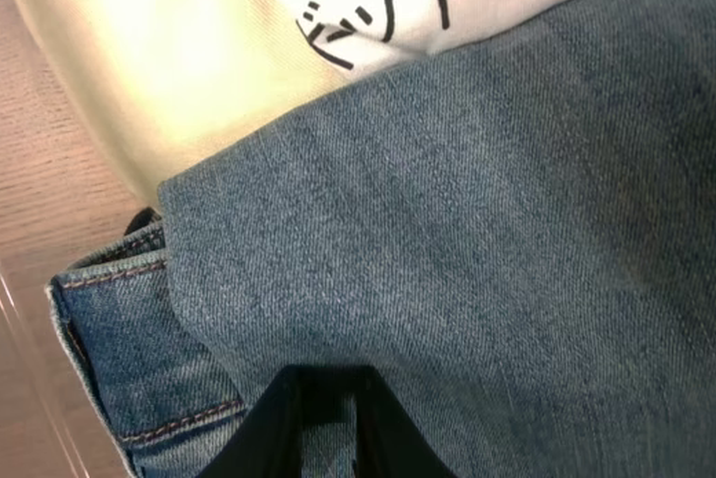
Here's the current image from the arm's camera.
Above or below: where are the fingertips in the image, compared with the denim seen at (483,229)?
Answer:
In the image, the fingertips are below the denim seen at (483,229).
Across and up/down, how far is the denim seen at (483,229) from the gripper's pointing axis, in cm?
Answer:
The gripper should go 3.2 cm right and 3.2 cm up.
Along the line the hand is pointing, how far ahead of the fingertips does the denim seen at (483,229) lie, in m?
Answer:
Approx. 0.012 m.
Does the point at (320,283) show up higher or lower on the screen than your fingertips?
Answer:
In the picture, the point at (320,283) appears higher than the fingertips.
